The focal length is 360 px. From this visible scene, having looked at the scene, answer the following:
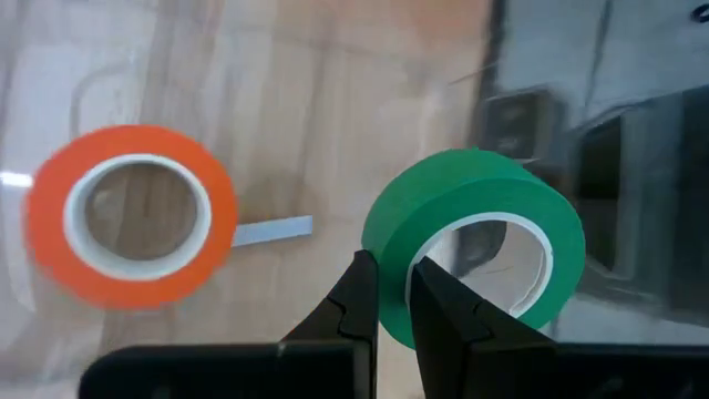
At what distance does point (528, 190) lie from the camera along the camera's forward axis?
93 mm

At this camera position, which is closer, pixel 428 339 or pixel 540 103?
pixel 428 339

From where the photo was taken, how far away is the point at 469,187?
9.0 cm

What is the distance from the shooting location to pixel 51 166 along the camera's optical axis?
107mm

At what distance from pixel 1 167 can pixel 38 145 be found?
0.50 inches

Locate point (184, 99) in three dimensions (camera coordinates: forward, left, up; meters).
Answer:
(0.150, 0.073, 0.044)

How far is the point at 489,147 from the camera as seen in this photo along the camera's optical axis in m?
0.22

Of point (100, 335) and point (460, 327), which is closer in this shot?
point (460, 327)

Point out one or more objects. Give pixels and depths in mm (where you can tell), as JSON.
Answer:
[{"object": "orange tape roll", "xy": [132, 216], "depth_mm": 143}, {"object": "green tape roll", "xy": [476, 239]}]

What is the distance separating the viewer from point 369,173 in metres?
0.20

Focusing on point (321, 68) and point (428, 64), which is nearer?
point (321, 68)

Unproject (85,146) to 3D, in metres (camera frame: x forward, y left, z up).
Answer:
(0.112, 0.086, 0.018)

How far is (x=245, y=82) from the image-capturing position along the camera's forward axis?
162mm

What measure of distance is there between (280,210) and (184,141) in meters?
0.06

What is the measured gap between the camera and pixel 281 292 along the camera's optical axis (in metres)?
0.18

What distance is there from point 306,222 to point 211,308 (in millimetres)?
59

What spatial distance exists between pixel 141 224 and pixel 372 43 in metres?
0.14

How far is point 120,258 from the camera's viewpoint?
5.39 inches
